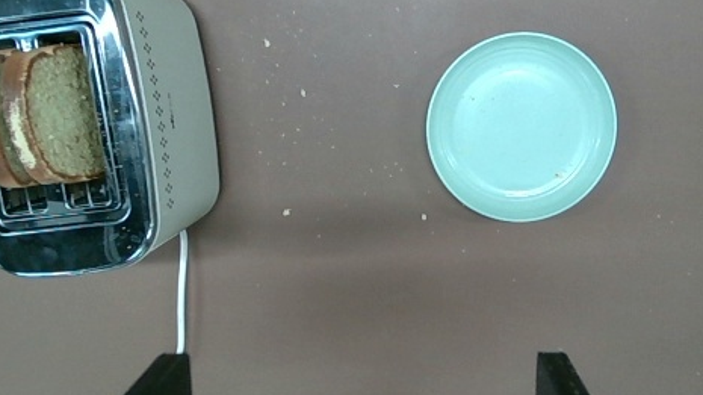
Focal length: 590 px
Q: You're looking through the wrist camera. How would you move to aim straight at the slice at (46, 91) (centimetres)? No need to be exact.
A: left 25 centimeters, up 8 centimeters
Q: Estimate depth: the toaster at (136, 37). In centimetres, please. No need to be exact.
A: ~47 centimeters
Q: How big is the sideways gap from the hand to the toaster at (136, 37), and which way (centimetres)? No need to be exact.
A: left 20 centimeters
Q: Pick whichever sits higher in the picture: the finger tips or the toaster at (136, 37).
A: the toaster at (136, 37)
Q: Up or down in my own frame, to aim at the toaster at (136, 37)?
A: up
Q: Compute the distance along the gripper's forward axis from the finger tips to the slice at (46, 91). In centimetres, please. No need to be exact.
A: ~27 centimeters
